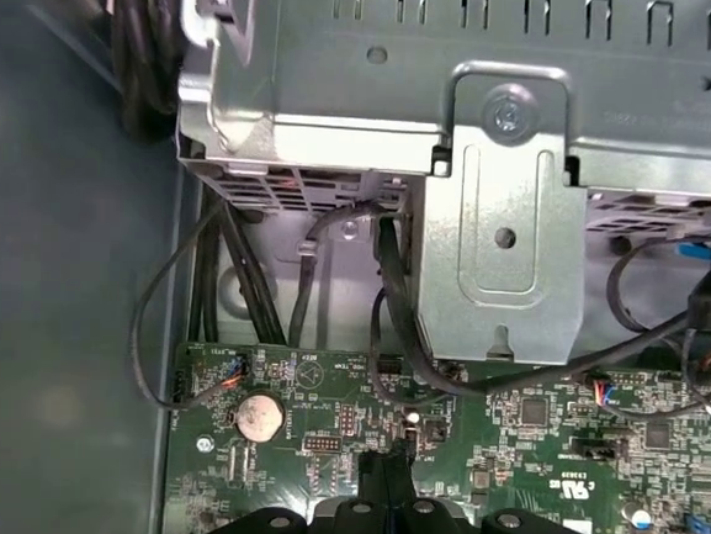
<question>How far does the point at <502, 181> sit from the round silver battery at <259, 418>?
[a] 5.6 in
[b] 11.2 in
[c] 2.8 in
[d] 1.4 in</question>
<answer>[a] 5.6 in</answer>
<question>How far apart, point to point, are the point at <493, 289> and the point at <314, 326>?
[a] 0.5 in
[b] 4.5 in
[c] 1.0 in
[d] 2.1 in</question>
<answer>[b] 4.5 in</answer>
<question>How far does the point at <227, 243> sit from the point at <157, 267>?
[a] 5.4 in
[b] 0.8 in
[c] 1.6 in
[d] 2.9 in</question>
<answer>[c] 1.6 in</answer>
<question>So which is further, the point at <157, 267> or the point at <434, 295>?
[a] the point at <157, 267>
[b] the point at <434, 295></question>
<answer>[a] the point at <157, 267></answer>
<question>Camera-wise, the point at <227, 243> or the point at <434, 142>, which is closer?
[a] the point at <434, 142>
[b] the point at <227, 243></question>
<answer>[a] the point at <434, 142></answer>
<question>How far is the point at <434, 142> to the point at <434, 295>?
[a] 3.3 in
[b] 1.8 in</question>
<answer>[b] 1.8 in</answer>
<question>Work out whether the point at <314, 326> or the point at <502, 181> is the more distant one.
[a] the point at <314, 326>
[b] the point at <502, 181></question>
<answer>[a] the point at <314, 326></answer>
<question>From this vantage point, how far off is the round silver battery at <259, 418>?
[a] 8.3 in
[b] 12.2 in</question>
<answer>[a] 8.3 in</answer>
